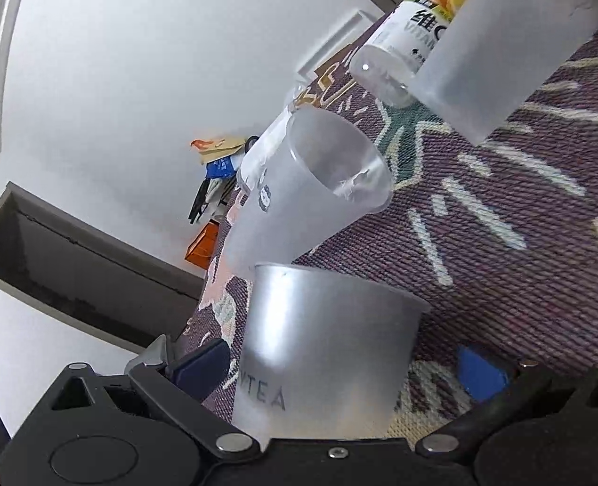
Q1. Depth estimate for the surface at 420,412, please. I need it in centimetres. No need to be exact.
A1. ~14 centimetres.

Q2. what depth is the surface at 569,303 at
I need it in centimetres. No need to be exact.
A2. ~11 centimetres.

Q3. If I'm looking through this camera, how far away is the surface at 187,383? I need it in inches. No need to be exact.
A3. ~4 inches.

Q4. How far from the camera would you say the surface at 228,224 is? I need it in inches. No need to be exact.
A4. ~22 inches.

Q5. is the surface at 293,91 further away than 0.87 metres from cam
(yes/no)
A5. Yes.

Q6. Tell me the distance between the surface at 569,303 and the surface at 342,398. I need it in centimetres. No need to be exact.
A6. ~10 centimetres.

